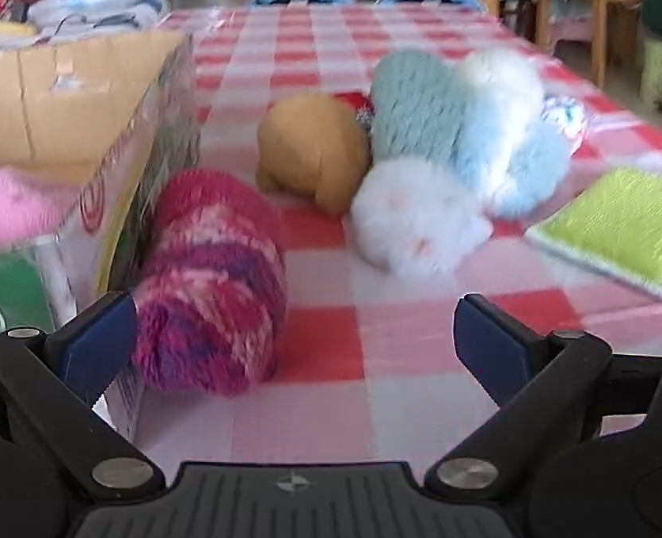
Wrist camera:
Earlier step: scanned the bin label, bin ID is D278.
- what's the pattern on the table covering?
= It's a red and white check.
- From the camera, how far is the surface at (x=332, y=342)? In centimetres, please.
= 26.6
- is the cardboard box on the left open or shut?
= The box is open at the top.
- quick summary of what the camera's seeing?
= An open gripper faces a table with a bundle of yarn, several soft plush or fluffy items, a green cloth-like item and a cardboard box on it.
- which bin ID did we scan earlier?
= The scanned bin ID was D278.
